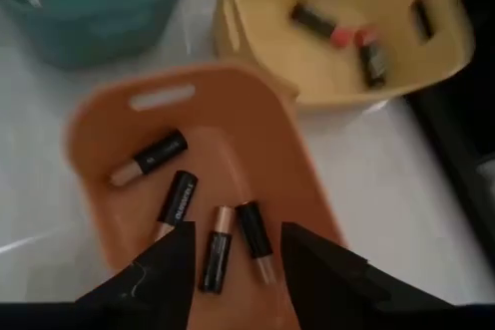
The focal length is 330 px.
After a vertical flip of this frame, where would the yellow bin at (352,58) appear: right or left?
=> right
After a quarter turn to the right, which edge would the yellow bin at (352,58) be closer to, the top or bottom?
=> bottom
